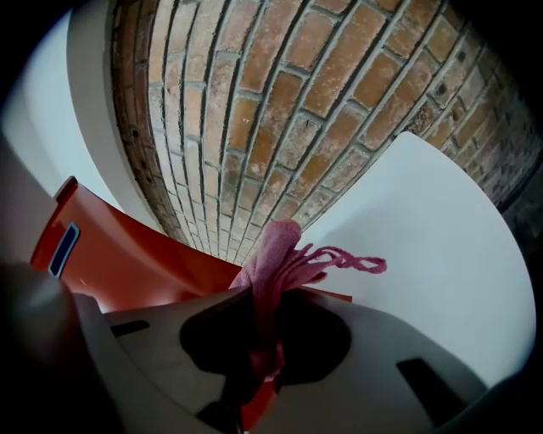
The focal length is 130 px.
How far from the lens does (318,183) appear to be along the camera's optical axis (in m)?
0.285

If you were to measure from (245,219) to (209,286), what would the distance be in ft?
1.148

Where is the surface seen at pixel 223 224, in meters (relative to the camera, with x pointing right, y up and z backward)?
(-0.187, 0.001, -0.520)

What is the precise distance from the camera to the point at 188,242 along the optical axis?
797 mm

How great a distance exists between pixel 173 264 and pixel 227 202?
0.310 meters

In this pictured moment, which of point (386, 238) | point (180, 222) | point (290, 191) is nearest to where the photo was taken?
point (386, 238)

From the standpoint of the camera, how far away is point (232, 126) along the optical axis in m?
0.220

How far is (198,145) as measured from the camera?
0.262m

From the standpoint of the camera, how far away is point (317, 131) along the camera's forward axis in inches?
7.81

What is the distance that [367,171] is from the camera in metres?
0.223

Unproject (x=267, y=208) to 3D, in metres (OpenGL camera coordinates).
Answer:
(-0.002, 0.050, -0.390)

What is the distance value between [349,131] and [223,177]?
1.023 feet

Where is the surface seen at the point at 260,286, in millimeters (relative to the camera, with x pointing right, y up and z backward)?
(-6, -46, -89)

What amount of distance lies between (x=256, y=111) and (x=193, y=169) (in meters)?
0.241

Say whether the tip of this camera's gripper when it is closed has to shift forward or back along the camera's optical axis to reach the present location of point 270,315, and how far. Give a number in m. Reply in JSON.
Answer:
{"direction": "back", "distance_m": 0.021}

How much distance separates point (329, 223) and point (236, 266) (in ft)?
0.901

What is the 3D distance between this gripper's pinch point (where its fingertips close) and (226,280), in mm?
38

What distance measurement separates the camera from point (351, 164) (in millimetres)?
228

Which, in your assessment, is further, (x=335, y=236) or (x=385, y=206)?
(x=335, y=236)

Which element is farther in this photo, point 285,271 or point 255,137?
point 255,137

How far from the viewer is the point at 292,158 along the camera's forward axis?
0.828 feet

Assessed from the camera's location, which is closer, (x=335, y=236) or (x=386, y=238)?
(x=386, y=238)

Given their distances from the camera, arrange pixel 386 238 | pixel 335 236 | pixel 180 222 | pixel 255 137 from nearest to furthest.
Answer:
pixel 386 238, pixel 255 137, pixel 335 236, pixel 180 222

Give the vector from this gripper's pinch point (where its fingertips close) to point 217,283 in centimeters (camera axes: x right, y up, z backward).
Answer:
(-4.6, -0.8, -1.5)

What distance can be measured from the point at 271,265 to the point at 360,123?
0.275 metres

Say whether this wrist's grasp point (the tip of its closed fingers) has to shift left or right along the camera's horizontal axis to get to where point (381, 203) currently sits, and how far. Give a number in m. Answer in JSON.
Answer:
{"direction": "right", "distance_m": 0.207}

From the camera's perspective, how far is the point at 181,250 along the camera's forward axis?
11.9 centimetres
